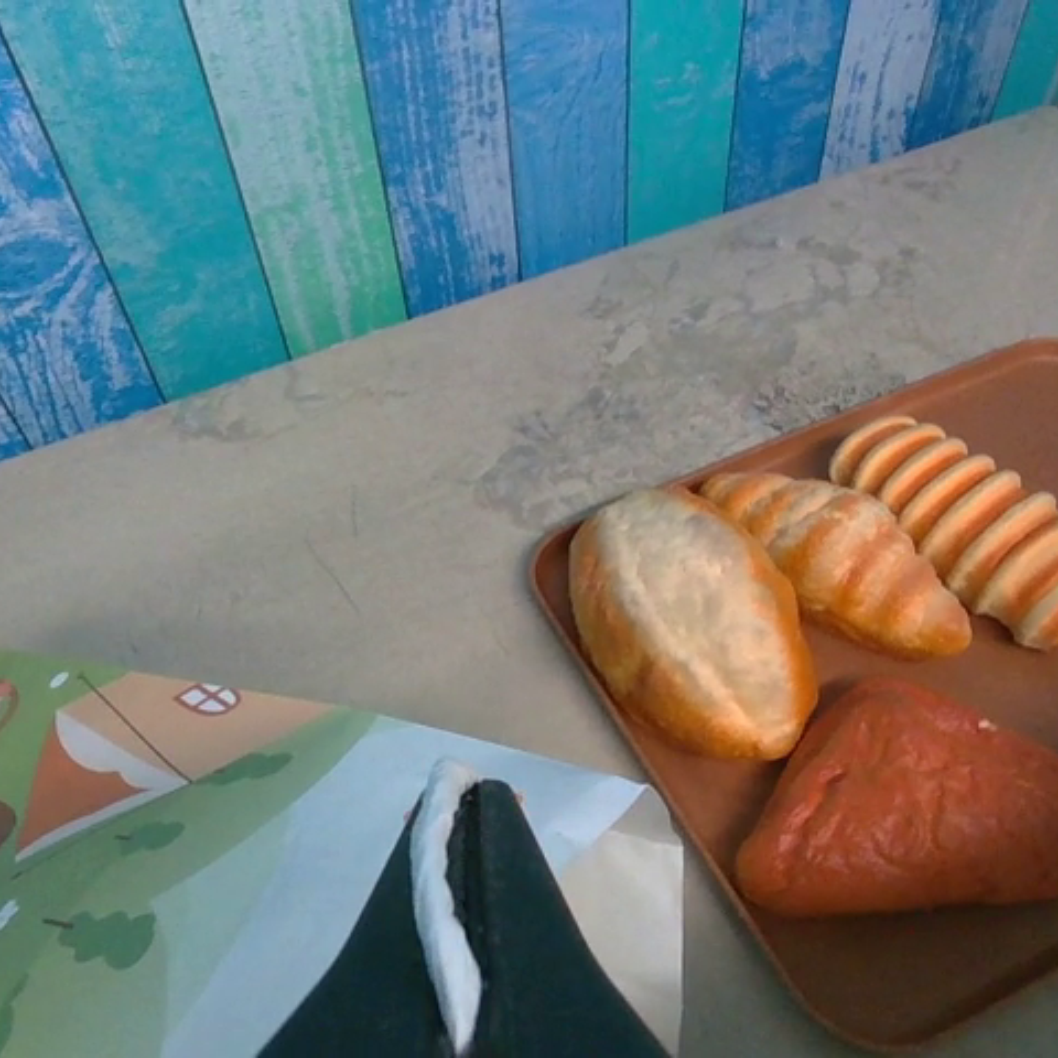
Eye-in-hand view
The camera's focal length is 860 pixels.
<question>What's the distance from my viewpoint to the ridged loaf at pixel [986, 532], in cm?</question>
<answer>39.2 cm</answer>
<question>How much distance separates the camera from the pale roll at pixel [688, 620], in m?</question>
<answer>0.359 m</answer>
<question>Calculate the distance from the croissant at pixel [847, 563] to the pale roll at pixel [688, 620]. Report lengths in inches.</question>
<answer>3.5 in</answer>
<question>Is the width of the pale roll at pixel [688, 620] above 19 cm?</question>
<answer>nope</answer>
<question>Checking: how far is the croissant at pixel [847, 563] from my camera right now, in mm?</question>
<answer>389 mm</answer>
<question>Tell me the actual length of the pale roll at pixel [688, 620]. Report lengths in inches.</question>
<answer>5.2 in</answer>
